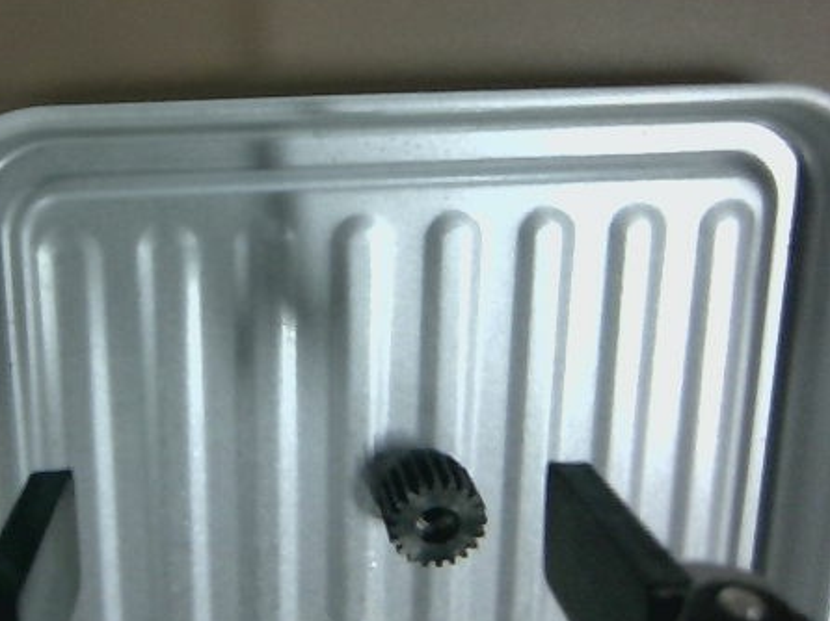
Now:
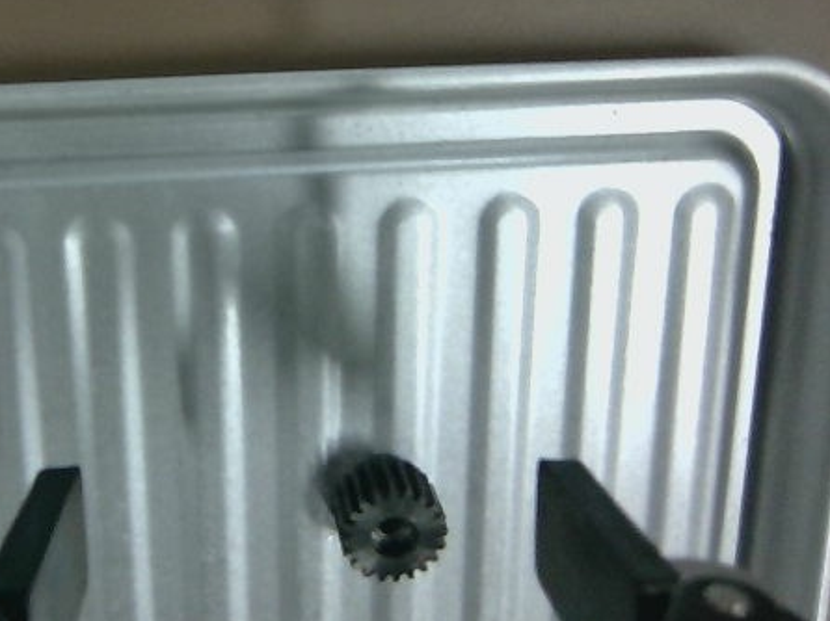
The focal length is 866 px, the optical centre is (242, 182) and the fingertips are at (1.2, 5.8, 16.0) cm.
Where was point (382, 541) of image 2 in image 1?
[425, 529]
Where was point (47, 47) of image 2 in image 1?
[124, 70]
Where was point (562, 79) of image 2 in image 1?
[595, 102]
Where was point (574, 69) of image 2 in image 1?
[605, 93]
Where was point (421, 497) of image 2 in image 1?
[463, 488]
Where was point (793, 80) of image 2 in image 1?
[810, 105]
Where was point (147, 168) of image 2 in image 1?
[214, 181]
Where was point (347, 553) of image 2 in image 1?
[393, 539]
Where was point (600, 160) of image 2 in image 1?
[631, 177]
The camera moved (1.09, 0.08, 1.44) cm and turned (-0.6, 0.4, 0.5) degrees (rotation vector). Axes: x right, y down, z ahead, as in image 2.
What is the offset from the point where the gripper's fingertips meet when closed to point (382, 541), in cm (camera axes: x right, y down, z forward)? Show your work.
Match in image 1: (425, 529)
Lens distortion: small
Corrected for the turn = (425, 529) rotated by (0.6, -0.4, -0.5) degrees = (421, 516)
Parallax in x = 421 - 382 = 39 px
Pixels from centre = 421 - 242 = 179 px
Depth = (focal length * move right - pixels from centre * move ahead) / parallax = (866 * 1.09 - 179 * 1.44) / 39 = (943.94 - 257.76) / 39 = 686.18 / 39 = 17.6 cm
Right of the camera = (x - centre x) * depth / focal length = (382 - 242) * 17.6 / 866 = 2.8 cm
Down from the camera = (y - centre y) * depth / focal length = (541 - 182) * 17.6 / 866 = 7.3 cm
From the fingertips = (right, down, depth) - fingertips = (2.8, 7.3, 17.6) - (1.2, 5.8, 16.0) = (1.6, 1.5, 1.6) cm
Is that point where the fingertips would close? maybe
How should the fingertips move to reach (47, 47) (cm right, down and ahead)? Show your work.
Match in image 1: (124, 70)
Lens distortion: small
Corrected for the turn = (124, 70) rotated by (0.6, -0.4, -0.5) degrees = (117, 62)
Parallax in x = 117 - 47 = 70 px
Pixels from centre = 117 - 242 = -125 px
Depth = (focal length * move right - pixels from centre * move ahead) / parallax = (866 * 1.09 - (-125) * 1.44) / 70 = (943.94 - (-180)) / 70 = 1123.94 / 70 = 16.1 cm
Right of the camera = (x - centre x) * depth / focal length = (47 - 242) * 16.1 / 866 = -3.6 cm
Down from the camera = (y - centre y) * depth / focal length = (47 - 182) * 16.1 / 866 = -2.5 cm
From the fingertips = (right, down, depth) - fingertips = (-3.6, -2.5, 16.1) - (1.2, 5.8, 16.0) = (-4.8, -8.3, 0.1) cm
Is that point where the fingertips would close? no
